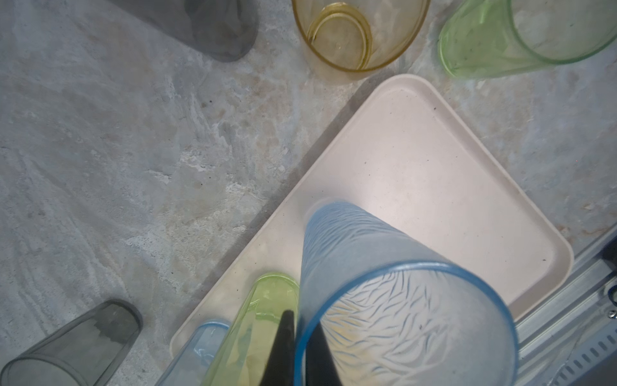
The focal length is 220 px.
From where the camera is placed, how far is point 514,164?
208 mm

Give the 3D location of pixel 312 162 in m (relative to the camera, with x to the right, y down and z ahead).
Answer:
(0.008, -0.031, 0.211)

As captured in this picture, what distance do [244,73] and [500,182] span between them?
26.1cm

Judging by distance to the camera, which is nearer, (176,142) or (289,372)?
(289,372)

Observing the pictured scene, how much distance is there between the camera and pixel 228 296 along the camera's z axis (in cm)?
24.3

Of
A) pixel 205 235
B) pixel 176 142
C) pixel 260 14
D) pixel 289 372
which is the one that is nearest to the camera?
pixel 289 372

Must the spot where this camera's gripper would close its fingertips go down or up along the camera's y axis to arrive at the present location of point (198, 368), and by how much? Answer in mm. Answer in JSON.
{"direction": "down", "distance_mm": 94}

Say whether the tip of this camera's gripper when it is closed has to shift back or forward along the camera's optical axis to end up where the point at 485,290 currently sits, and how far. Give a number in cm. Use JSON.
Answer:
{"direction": "back", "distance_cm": 1.7}

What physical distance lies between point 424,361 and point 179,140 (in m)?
0.242

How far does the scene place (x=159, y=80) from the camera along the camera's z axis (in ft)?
0.641

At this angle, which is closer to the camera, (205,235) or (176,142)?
(176,142)

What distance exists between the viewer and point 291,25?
0.605 ft

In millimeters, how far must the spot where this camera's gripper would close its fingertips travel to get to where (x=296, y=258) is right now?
136

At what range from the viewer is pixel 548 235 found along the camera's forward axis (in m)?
0.221

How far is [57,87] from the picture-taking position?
198 millimetres

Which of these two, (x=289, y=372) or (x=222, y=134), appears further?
(x=222, y=134)

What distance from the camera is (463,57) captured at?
16.3cm

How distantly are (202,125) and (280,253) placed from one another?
0.141 m

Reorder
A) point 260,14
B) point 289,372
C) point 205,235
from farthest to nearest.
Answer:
point 205,235 → point 260,14 → point 289,372

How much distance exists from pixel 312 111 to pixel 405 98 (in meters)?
0.083

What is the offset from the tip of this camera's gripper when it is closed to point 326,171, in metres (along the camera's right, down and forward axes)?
(0.021, -0.072, 0.114)

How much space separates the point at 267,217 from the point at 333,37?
166 millimetres

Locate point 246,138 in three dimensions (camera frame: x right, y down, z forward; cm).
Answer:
(-5.5, -5.2, 20.6)

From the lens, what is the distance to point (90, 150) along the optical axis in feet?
0.690

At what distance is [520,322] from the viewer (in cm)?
25.0

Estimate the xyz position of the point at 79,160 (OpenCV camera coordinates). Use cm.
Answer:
(-22.1, -3.4, 21.3)

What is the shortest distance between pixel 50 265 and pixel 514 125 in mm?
497
